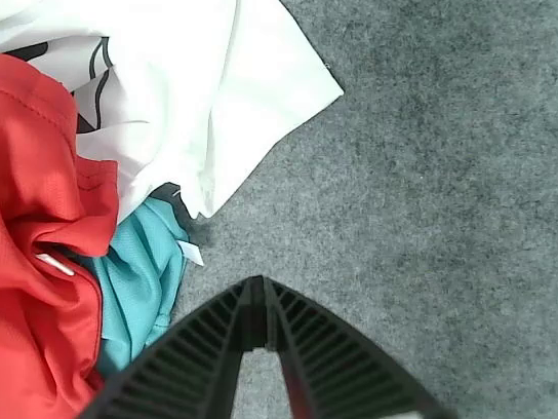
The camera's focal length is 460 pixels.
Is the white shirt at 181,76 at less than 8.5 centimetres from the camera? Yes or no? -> no
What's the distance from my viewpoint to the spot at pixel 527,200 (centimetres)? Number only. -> 21.0
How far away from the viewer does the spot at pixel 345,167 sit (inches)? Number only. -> 8.4
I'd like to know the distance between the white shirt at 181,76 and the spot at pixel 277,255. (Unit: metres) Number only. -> 0.092
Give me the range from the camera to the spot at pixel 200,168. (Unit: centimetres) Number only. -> 20.3
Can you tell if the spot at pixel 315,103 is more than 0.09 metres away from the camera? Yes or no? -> yes
